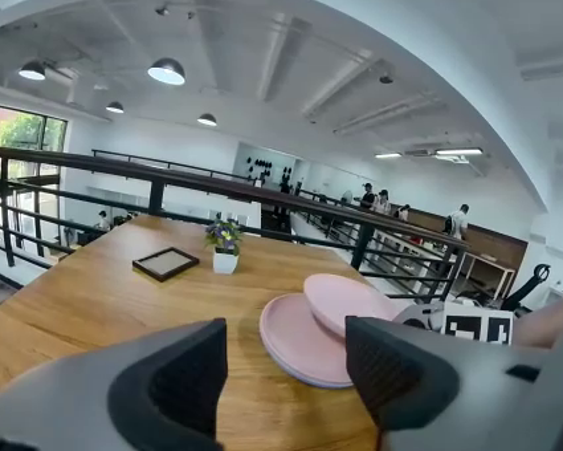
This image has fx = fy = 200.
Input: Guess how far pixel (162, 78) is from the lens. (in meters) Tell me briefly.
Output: Pixel (162, 78) lies at roughly 2.07m from the camera.
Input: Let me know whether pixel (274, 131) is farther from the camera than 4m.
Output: yes
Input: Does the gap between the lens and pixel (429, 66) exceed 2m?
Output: no
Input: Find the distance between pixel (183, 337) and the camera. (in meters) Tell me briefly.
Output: The range from the camera to pixel (183, 337) is 0.06m.
